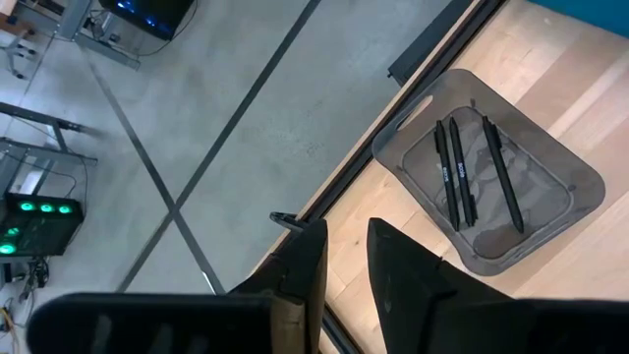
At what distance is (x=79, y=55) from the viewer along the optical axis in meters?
3.329

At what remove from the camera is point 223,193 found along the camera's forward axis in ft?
6.091

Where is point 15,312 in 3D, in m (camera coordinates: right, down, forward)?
(-2.813, 1.225, 2.939)

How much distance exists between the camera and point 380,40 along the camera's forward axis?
1497mm

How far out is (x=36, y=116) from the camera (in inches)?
106.14

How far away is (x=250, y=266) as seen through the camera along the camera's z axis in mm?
1649

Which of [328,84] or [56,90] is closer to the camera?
[328,84]

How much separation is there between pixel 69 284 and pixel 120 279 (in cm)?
76.2

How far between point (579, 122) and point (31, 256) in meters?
3.554

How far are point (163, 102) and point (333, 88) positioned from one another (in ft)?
4.759

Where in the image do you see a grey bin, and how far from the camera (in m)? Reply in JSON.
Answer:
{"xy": [487, 177], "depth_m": 0.387}

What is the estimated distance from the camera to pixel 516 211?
0.362 metres

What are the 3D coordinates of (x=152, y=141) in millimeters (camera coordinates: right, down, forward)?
(-1214, -291, 2334)

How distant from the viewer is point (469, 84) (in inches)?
14.53

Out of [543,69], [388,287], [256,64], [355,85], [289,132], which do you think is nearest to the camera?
[388,287]

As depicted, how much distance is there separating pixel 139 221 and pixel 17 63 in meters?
3.732

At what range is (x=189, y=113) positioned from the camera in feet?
7.109

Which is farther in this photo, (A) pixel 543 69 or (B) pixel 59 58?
(B) pixel 59 58
